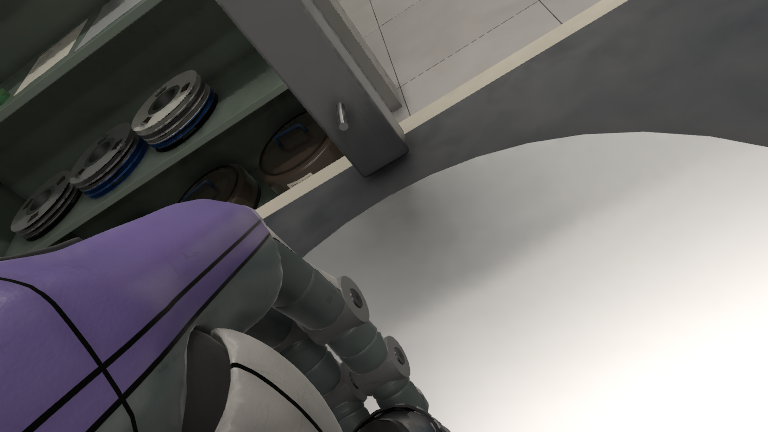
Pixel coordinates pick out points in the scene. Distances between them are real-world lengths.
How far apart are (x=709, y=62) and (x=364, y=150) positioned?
0.213 meters

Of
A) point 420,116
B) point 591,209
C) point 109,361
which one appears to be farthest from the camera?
point 420,116

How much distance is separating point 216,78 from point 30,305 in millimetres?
2066

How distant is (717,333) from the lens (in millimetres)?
211

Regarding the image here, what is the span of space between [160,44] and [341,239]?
181.1 centimetres

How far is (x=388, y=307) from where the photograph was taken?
0.306m

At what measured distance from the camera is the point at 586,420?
0.216 m

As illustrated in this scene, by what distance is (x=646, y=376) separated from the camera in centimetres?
21.5

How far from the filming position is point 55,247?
9.4 cm

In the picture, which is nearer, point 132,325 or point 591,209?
point 132,325

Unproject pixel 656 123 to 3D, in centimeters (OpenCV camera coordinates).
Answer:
(14.4, -4.9, 30.9)

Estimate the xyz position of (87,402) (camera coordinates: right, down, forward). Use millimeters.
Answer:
(-32, 20, 62)

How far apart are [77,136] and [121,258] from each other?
2.289m

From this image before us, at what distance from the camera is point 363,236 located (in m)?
0.354

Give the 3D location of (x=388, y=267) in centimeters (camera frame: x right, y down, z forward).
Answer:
(0.3, 2.9, 32.5)

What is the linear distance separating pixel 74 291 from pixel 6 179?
2.501 m

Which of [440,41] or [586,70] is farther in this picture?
[440,41]

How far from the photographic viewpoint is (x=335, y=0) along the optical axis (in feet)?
6.727

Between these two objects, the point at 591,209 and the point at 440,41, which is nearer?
the point at 591,209

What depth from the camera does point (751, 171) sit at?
0.244m

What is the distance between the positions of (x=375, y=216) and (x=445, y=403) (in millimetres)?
139

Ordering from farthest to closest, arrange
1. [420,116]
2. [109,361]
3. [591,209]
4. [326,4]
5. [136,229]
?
[326,4] → [420,116] → [591,209] → [136,229] → [109,361]

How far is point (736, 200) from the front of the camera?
239 millimetres
